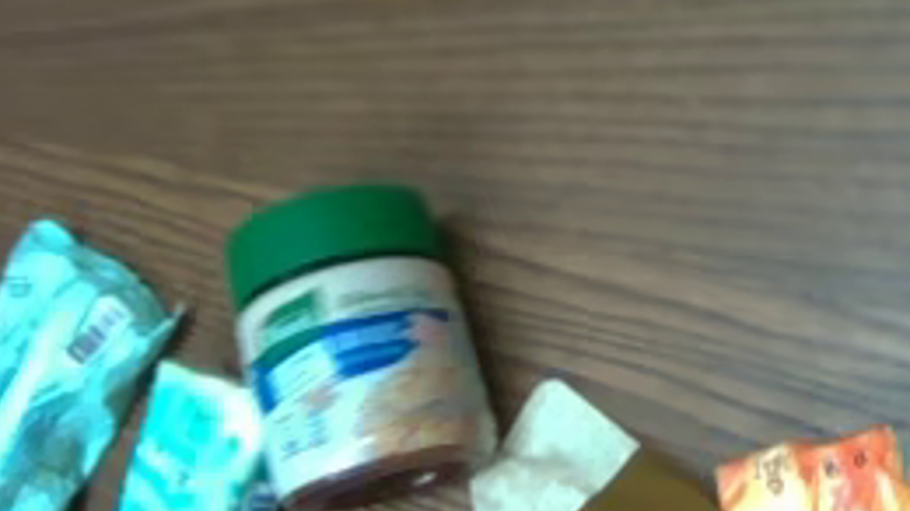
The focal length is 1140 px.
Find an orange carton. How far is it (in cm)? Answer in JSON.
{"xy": [834, 502], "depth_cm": 29.3}
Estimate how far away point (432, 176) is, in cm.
38.8
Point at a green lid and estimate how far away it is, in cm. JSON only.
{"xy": [351, 222], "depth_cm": 32.9}
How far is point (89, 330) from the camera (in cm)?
41.3
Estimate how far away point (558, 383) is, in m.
0.358
